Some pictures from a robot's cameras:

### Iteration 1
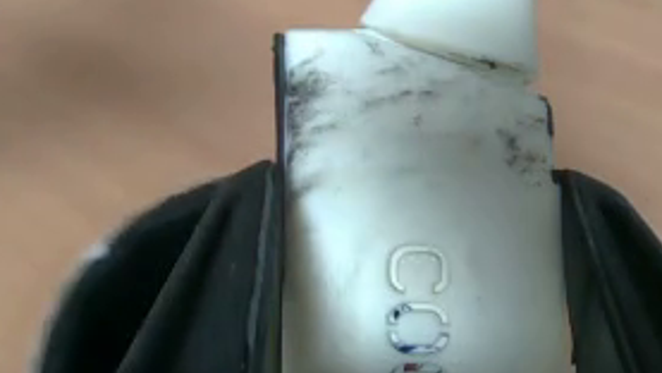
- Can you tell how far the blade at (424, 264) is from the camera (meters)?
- Approx. 0.116 meters.

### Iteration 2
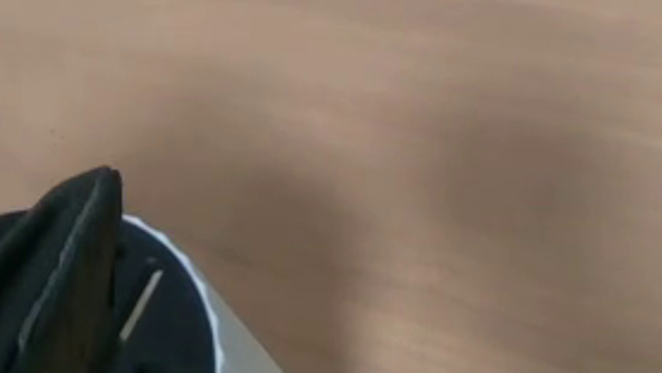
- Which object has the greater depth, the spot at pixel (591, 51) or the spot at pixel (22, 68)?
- The spot at pixel (22, 68).
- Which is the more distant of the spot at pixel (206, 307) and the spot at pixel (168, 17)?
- The spot at pixel (168, 17).
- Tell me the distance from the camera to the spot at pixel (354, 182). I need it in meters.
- Approx. 0.518 meters.
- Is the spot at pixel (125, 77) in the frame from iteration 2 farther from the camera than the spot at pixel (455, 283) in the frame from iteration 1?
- Yep.
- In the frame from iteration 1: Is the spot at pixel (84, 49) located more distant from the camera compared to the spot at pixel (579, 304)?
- Yep.
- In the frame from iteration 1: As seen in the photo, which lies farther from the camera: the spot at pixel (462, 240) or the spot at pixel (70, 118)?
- The spot at pixel (70, 118).
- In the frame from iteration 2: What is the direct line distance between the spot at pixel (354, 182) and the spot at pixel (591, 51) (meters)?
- Approx. 0.191 meters.
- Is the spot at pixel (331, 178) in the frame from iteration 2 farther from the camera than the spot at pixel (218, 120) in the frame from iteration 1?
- Nope.
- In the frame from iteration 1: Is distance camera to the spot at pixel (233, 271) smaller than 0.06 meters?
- Nope.
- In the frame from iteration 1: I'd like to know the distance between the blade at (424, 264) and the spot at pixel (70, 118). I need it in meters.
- Approx. 0.554 meters.
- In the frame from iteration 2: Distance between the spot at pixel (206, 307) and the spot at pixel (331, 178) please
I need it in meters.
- Approx. 0.282 meters.
